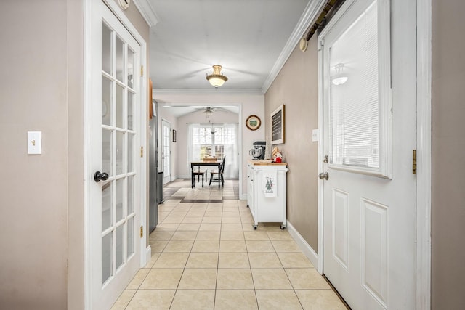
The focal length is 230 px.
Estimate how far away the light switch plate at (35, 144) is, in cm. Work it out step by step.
Opposite edges: (34, 131), (34, 154)
Actual size ≈ 11.5 cm
Size in the image = 154 − 131 = 23 px
Distance = focal length × actual size ÷ size in the image = 230 × 11.5 ÷ 23 = 115.0 cm
